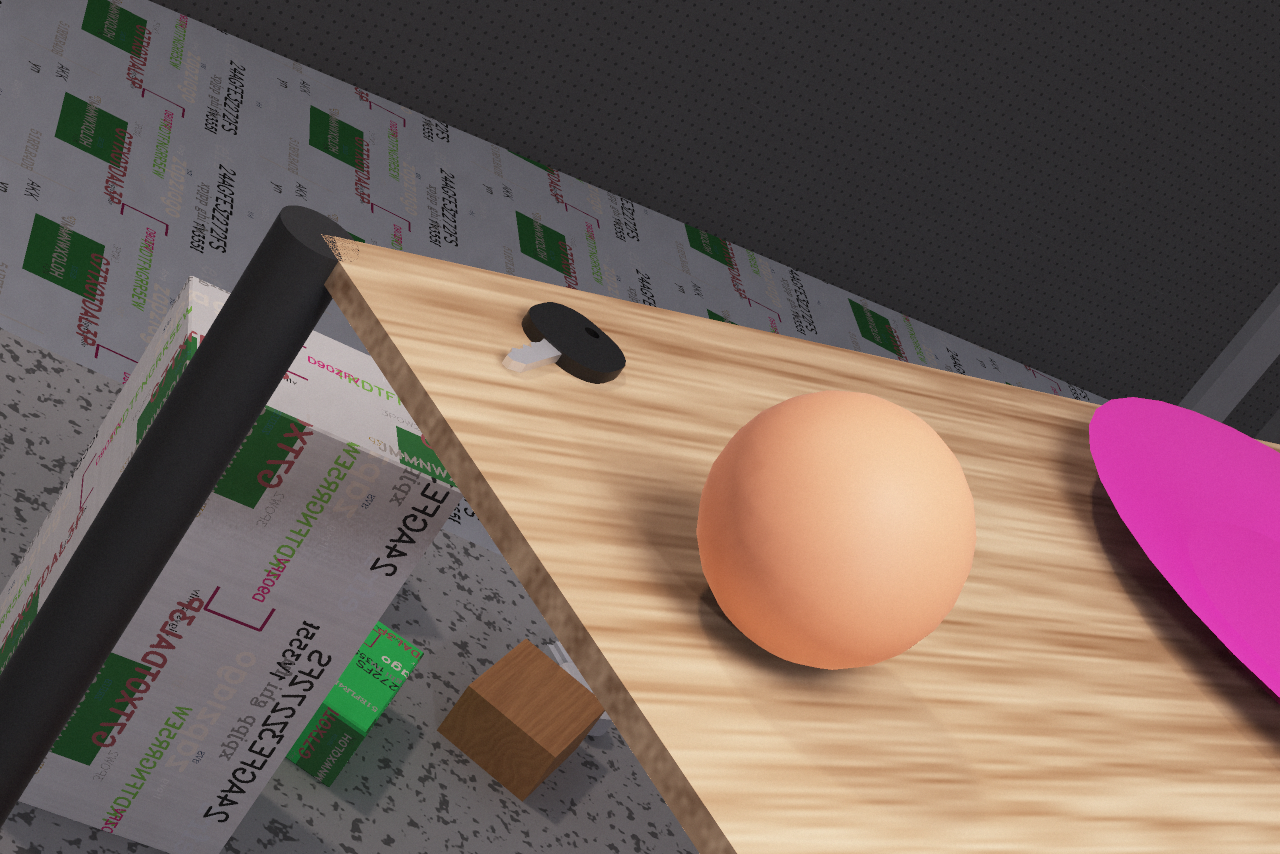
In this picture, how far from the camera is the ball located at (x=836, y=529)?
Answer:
approximately 460 mm
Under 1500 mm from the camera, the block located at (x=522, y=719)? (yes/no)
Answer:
yes
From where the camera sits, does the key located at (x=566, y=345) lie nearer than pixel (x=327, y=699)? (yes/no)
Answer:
yes
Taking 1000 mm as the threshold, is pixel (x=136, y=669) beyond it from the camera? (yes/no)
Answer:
no
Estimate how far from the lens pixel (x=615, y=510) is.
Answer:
approximately 506 mm
